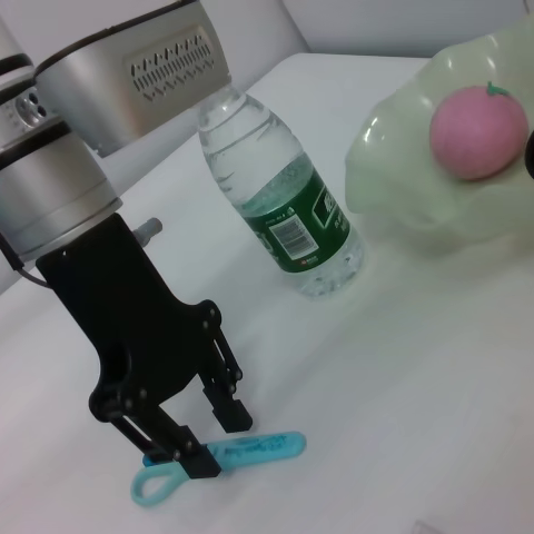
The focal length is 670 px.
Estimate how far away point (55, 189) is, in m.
0.30
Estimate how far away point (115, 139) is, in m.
0.28
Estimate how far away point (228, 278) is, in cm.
56.3
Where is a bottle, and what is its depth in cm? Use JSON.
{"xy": [264, 171], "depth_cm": 41.9}
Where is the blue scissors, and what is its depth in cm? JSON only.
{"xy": [244, 451], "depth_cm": 39.5}
